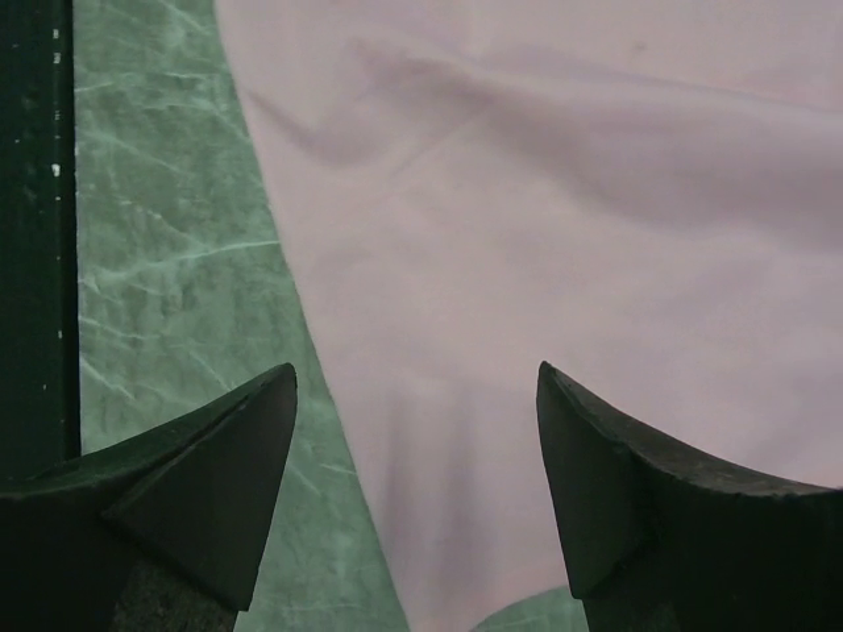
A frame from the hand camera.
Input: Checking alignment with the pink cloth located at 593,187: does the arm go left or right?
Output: Right
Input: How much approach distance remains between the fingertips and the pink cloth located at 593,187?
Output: 124 millimetres
